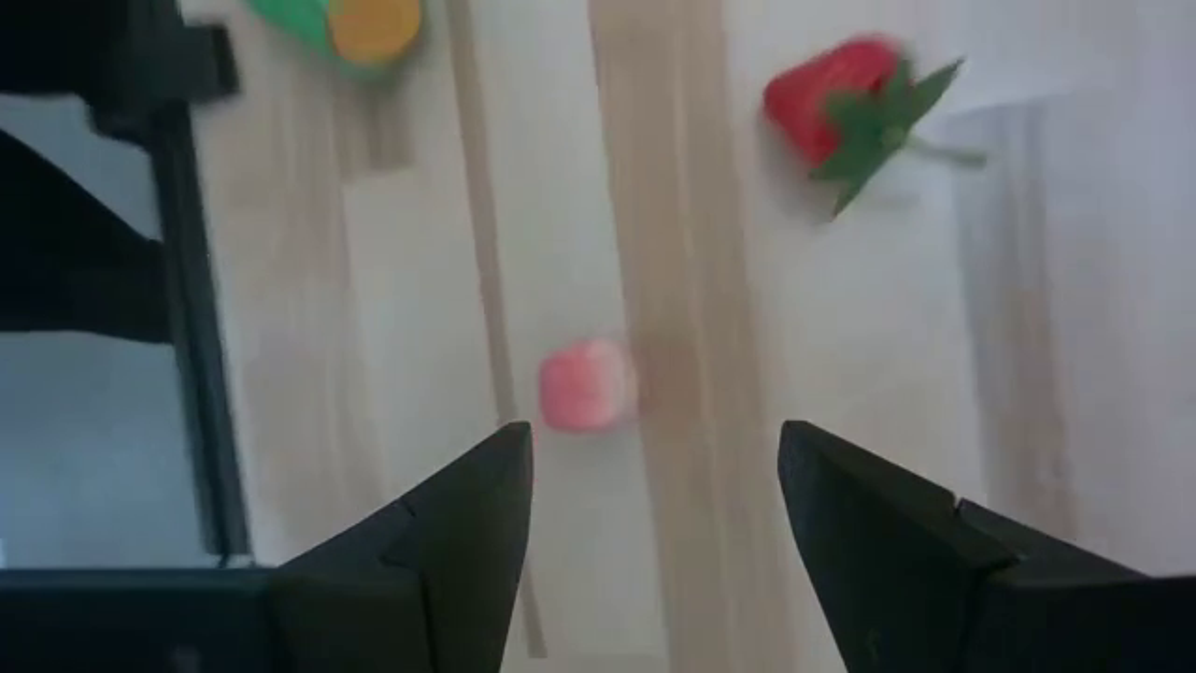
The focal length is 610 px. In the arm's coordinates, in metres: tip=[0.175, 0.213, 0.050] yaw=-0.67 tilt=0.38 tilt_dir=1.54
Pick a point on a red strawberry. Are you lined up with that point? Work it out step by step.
Red strawberry: pixel (856, 66)
Spot straight below the gripper: (693, 390)
Error right in the picture ≈ 0.039 m
Error up in the picture ≈ 0.079 m
Picture right, in the arm's axes = (cos(yaw), sin(yaw)) = (cos(-0.67), sin(-0.67)) = (0.784, -0.621)
Picture up, in the arm's axes = (-sin(yaw), cos(yaw)) = (0.621, 0.784)
Move = error right * picture right + error up * picture up = 0.039 * (0.784, -0.621) + 0.079 * (0.621, 0.784) = (0.080, 0.038) m
Goal = tip + move = (0.175, 0.213) + (0.080, 0.038) = (0.255, 0.251) m
Length of the move = sqrt(0.080^2 + 0.038^2) = 0.089 m
Lined up (within 0.02 m)? 0.089 >= 0.02, so no
